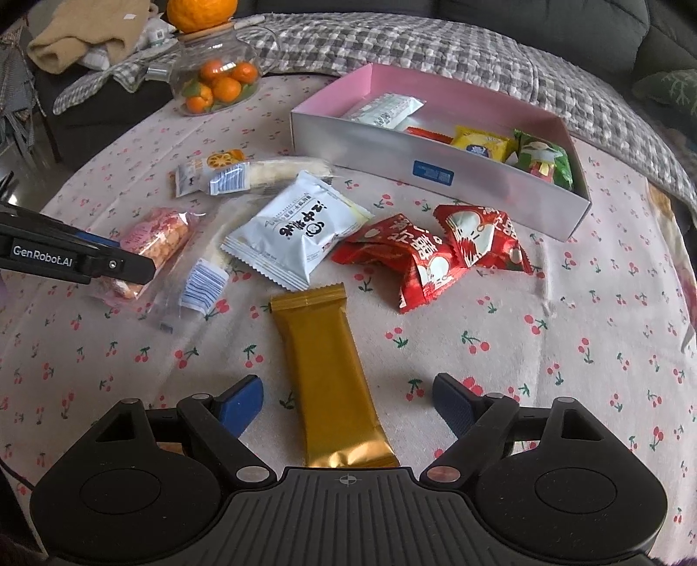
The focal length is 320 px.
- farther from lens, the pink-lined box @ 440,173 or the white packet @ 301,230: The pink-lined box
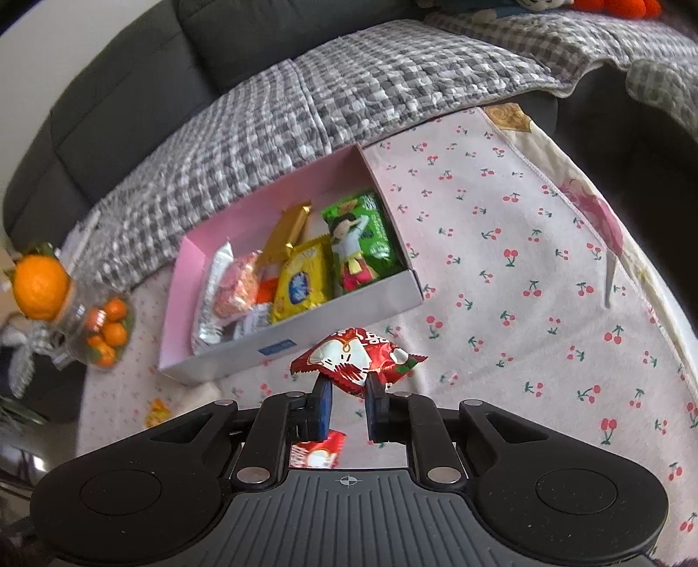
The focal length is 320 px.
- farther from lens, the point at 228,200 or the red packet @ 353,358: The point at 228,200
